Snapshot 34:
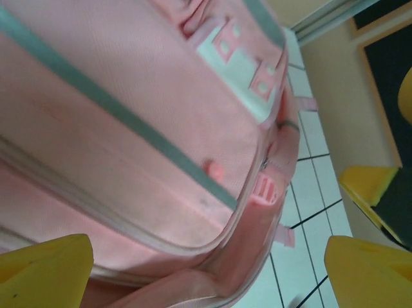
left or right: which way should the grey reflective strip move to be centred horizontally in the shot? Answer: right
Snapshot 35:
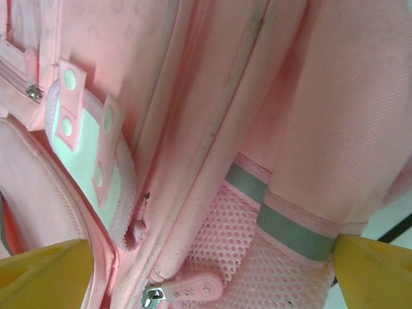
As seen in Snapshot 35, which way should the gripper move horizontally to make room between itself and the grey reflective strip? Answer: left
